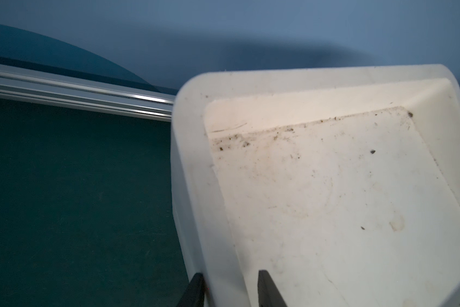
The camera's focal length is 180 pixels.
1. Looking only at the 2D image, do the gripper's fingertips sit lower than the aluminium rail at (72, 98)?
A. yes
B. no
A.
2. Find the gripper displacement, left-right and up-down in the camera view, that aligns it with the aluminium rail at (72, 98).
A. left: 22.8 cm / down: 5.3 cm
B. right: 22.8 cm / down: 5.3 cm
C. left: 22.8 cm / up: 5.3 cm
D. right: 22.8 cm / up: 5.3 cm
C.
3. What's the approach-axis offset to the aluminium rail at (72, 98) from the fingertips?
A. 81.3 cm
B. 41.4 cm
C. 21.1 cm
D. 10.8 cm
C.
